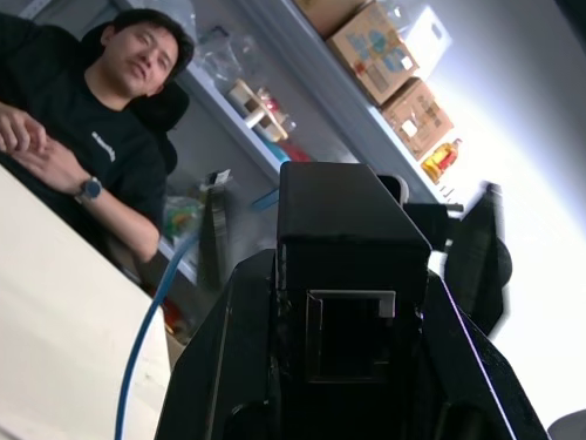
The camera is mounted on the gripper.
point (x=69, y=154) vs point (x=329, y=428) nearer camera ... point (x=329, y=428)
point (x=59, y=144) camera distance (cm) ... 89.9
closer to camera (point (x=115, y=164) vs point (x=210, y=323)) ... point (x=210, y=323)
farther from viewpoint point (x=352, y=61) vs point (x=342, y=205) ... point (x=352, y=61)
